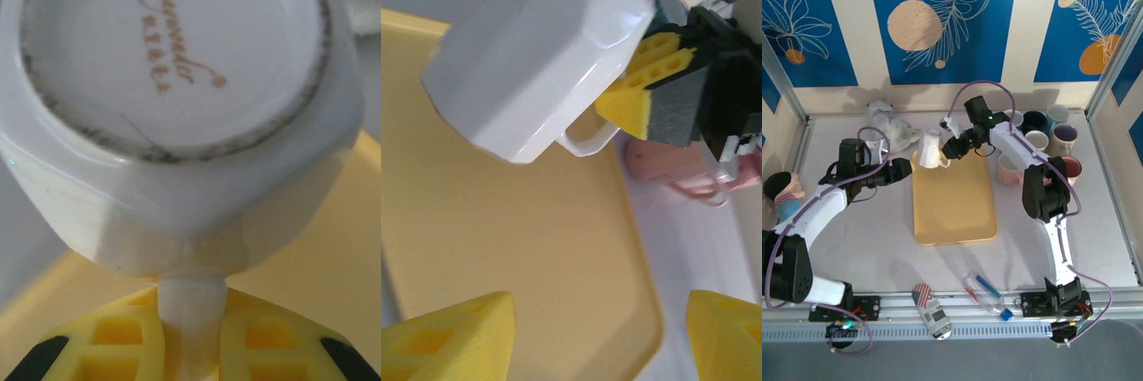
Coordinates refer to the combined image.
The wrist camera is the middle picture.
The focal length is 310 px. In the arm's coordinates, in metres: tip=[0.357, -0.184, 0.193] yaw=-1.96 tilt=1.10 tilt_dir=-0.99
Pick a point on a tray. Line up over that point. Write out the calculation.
Tray: at (500, 231)
Where the gripper would land: (408, 310)
Offset right in the image ≈ 0.061 m
Offset up in the image ≈ 0.064 m
Image right, in the arm's axes = (cos(yaw), sin(yaw)) = (cos(-1.96), sin(-1.96)) = (-0.379, -0.925)
Image up, in the arm's axes = (-sin(yaw), cos(yaw)) = (0.925, -0.379)
Move = offset right × image right + offset up × image up = 0.061 × (-0.379, -0.925) + 0.064 × (0.925, -0.379) = (0.036, -0.081) m
Goal = tip + move = (0.357, -0.184) + (0.036, -0.081) = (0.393, -0.265) m
Distance to move = √(0.036² + (-0.081)²) = 0.089 m
Lined up before the move (within 0.02 m)? 0.089 ≥ 0.02, so no
